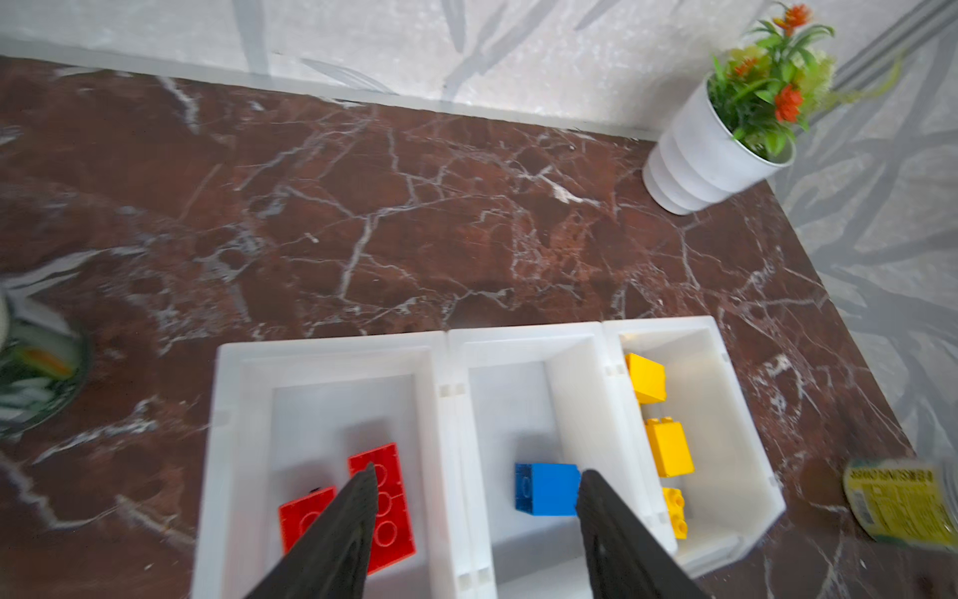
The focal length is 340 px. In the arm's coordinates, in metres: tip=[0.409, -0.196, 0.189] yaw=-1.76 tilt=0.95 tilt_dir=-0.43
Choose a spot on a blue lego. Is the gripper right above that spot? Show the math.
Blue lego: at (547, 483)
Going straight down, the gripper lands at: (401, 481)
Offset right in the image ≈ 0.103 m
Offset up in the image ≈ -0.004 m
Image right, in the arm's axes = (cos(yaw), sin(yaw)) = (cos(-1.76), sin(-1.76)) = (-0.188, -0.982)
Image up, in the arm's axes = (-sin(yaw), cos(yaw)) = (0.982, -0.188)
Move = offset right · image right + offset up · image up = 0.103 · (-0.188, -0.982) + (-0.004) · (0.982, -0.188) = (-0.023, -0.100) m
New position = tip + move = (0.409, -0.196) + (-0.023, -0.100) = (0.386, -0.296) m
Length of the move = √((-0.023)² + (-0.100)²) = 0.103 m
Lined up (within 0.02 m)? 0.103 ≥ 0.02, so no
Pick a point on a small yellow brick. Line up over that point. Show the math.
Small yellow brick: at (646, 373)
Going straight down, the gripper lands at: (401, 481)
Offset right in the image ≈ 0.212 m
Offset up in the image ≈ 0.078 m
Image right, in the arm's axes = (cos(yaw), sin(yaw)) = (cos(-1.76), sin(-1.76)) = (-0.188, -0.982)
Image up, in the arm's axes = (-sin(yaw), cos(yaw)) = (0.982, -0.188)
Move = offset right · image right + offset up · image up = 0.212 · (-0.188, -0.982) + 0.078 · (0.982, -0.188) = (0.037, -0.223) m
New position = tip + move = (0.409, -0.196) + (0.037, -0.223) = (0.446, -0.419) m
Length of the move = √(0.037² + (-0.223)²) = 0.226 m
Lined up already (within 0.02 m)? 0.226 ≥ 0.02, so no
